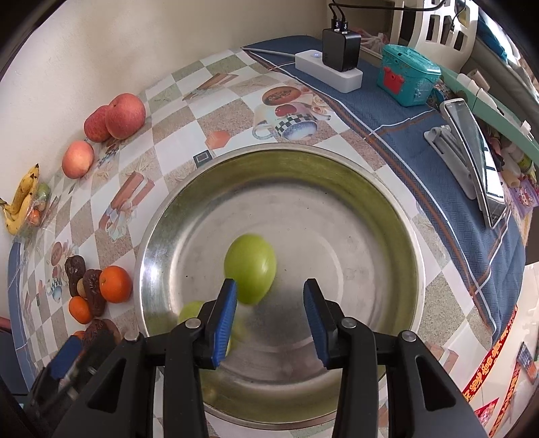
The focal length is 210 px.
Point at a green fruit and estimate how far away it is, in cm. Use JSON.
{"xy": [251, 266], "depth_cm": 13.5}
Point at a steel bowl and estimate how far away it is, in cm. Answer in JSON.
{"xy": [381, 216], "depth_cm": 15.2}
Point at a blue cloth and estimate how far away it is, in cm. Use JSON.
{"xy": [404, 118], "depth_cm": 21.1}
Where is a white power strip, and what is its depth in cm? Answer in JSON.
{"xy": [328, 71], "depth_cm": 22.7}
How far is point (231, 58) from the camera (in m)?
0.299
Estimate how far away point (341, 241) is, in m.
0.170
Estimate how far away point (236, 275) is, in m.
0.138
